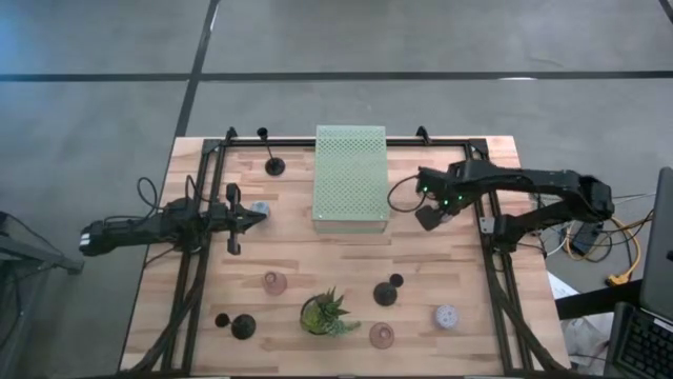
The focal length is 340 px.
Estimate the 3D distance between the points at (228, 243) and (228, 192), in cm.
13.8
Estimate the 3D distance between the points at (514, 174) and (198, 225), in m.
0.755
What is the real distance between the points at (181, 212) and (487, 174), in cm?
69.8
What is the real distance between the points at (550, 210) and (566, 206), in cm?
4.5
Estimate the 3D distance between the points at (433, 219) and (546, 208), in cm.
26.0
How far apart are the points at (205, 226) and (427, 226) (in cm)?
57.3
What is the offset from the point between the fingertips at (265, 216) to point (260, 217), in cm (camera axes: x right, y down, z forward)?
-1.2, 0.2, -0.9
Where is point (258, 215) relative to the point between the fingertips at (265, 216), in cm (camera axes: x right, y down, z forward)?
-1.8, -0.3, -0.8
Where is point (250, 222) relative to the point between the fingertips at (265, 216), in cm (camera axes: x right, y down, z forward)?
-3.4, 1.5, -1.9
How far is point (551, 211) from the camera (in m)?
0.777
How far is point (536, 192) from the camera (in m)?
0.698
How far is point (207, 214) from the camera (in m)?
0.864
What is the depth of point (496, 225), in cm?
92.2
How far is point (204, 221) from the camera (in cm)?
85.7
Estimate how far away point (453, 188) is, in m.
0.755
